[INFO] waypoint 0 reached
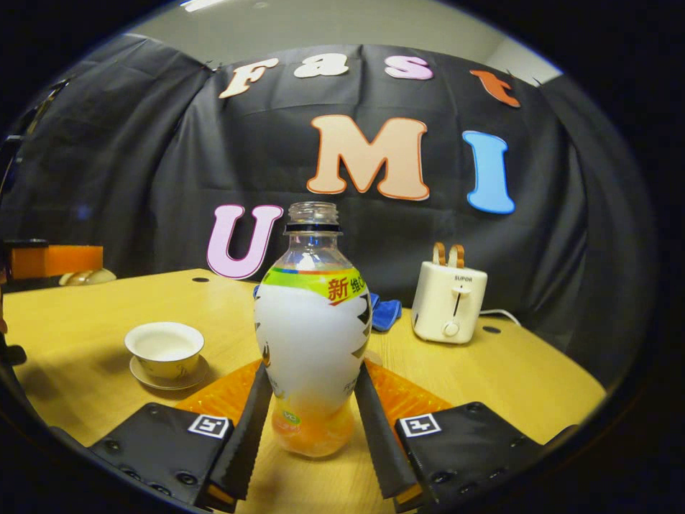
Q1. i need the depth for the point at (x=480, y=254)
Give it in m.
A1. About 0.578 m.

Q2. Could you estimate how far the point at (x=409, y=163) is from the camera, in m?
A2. About 0.614 m.

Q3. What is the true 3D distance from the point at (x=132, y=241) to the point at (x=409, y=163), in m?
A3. About 1.124 m.

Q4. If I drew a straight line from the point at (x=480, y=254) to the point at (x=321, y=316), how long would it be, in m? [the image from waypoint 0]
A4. About 0.636 m.

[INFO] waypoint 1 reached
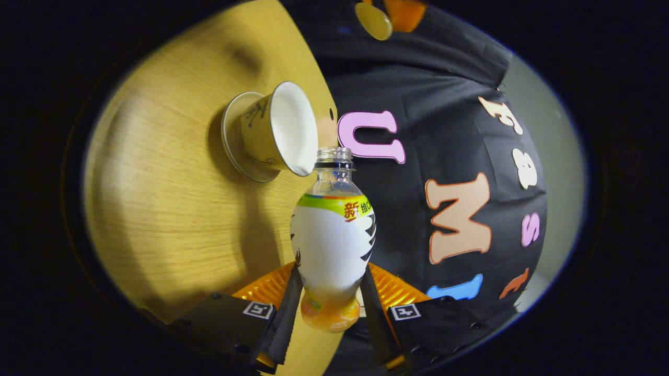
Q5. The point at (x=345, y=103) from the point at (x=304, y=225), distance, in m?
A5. About 0.725 m.

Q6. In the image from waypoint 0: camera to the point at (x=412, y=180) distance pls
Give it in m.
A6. About 0.616 m.

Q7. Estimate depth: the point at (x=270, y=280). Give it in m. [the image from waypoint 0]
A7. About 0.100 m.

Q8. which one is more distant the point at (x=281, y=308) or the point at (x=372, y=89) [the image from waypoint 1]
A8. The point at (x=372, y=89).

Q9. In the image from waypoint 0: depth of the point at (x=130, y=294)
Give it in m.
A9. About 0.401 m.

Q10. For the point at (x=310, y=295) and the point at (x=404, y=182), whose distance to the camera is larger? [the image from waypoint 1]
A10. The point at (x=404, y=182).

